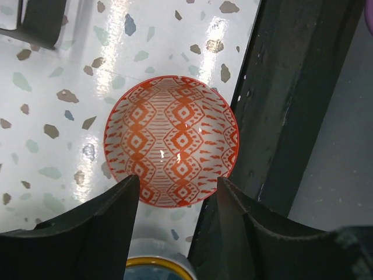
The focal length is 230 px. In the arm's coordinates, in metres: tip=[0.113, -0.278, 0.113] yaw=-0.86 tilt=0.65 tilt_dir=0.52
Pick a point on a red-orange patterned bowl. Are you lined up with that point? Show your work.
Red-orange patterned bowl: at (172, 140)
Spot straight below the gripper: (168, 146)
Offset right in the image: about 0.004 m
Offset up in the image: about 0.007 m
Image right, in the arm's axes = (cos(yaw), sin(yaw)) = (cos(-0.86), sin(-0.86)) = (0.652, -0.758)
Image up, in the arm's axes = (-sin(yaw), cos(yaw)) = (0.758, 0.652)
Move = offset right * image right + offset up * image up = 0.004 * (0.652, -0.758) + 0.007 * (0.758, 0.652) = (0.008, 0.002) m
Goal = tip + move = (0.113, -0.278) + (0.008, 0.002) = (0.121, -0.276) m
Length of the move = sqrt(0.008^2 + 0.002^2) = 0.008 m
Lined up (within 0.02 m)? 0.008 < 0.02, so yes
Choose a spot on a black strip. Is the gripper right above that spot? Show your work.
Black strip: at (285, 87)
Spot straight below the gripper: (168, 146)
Offset right in the image: about 0.135 m
Offset up in the image: about 0.063 m
Image right, in the arm's axes = (cos(yaw), sin(yaw)) = (cos(-0.86), sin(-0.86)) = (0.652, -0.758)
Image up, in the arm's axes = (-sin(yaw), cos(yaw)) = (0.758, 0.652)
Move = offset right * image right + offset up * image up = 0.135 * (0.652, -0.758) + 0.063 * (0.758, 0.652) = (0.136, -0.061) m
Goal = tip + move = (0.113, -0.278) + (0.136, -0.061) = (0.249, -0.339) m
Length of the move = sqrt(0.136^2 + (-0.061)^2) = 0.149 m
Lined up (within 0.02 m)? 0.149 >= 0.02, so no
